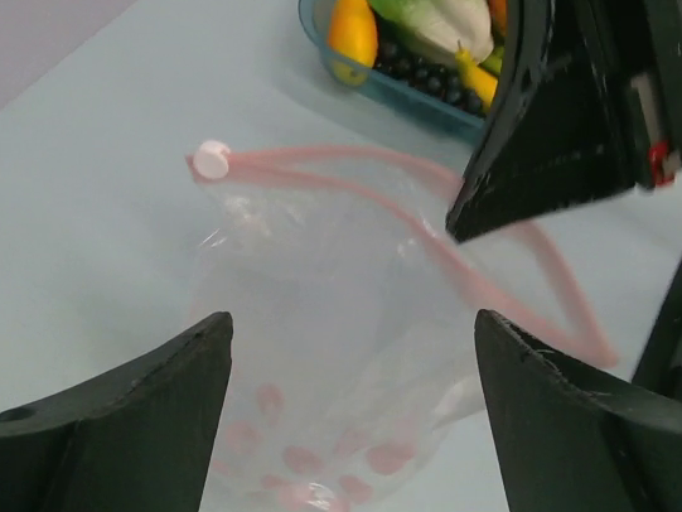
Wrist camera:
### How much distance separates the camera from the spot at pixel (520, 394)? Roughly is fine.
about 0.11 metres

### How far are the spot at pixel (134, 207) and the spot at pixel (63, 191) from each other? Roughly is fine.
about 0.07 metres

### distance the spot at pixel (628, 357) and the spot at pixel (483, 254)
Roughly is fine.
about 0.18 metres

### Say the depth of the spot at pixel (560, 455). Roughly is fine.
about 0.09 metres

